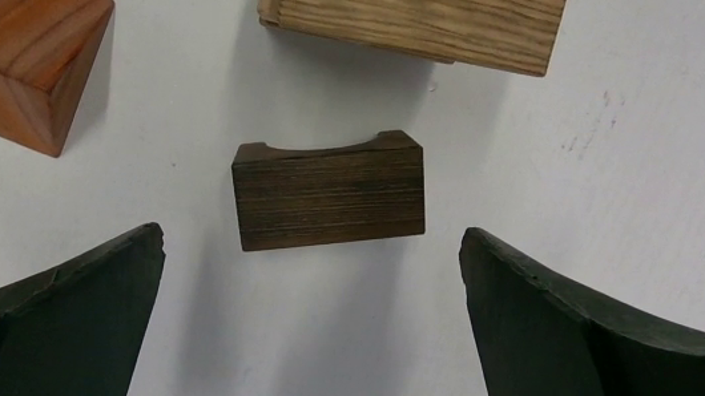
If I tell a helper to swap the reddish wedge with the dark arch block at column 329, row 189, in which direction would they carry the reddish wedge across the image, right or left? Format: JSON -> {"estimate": "right"}
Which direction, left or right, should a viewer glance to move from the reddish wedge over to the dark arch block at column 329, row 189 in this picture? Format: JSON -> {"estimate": "right"}
